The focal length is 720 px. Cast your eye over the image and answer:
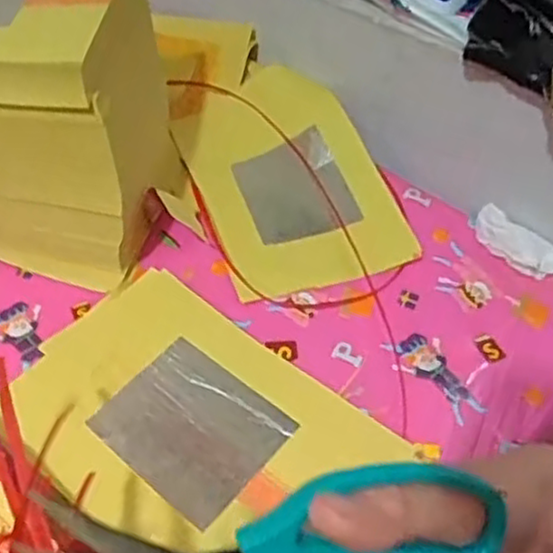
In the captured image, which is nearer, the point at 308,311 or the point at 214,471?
the point at 214,471

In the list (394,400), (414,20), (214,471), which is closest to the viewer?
(214,471)

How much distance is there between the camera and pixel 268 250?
609 millimetres

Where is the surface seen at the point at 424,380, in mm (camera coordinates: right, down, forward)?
(105, 74, 534)

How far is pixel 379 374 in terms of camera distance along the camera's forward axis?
540 millimetres

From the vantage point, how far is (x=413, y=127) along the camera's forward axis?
2.041 feet

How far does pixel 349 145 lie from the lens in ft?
2.144

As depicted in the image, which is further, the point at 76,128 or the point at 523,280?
the point at 523,280

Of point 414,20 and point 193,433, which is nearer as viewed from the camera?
point 193,433

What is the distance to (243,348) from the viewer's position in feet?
1.644

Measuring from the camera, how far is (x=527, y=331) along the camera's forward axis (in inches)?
22.53

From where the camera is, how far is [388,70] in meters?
0.611

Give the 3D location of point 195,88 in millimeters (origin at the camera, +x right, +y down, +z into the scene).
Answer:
(-81, -186, 706)

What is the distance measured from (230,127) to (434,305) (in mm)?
275

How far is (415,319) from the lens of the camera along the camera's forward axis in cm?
56.8

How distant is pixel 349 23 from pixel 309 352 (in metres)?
0.285

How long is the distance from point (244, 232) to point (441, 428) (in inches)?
8.95

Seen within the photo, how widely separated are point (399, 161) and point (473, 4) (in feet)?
0.463

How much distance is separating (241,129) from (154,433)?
0.352 metres

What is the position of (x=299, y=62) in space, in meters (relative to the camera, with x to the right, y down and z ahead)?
(0.021, -0.198, 0.670)

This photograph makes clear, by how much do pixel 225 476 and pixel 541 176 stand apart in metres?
0.334

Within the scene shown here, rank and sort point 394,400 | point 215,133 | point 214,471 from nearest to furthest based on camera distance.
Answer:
point 214,471, point 394,400, point 215,133

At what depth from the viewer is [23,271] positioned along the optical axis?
1.906 ft
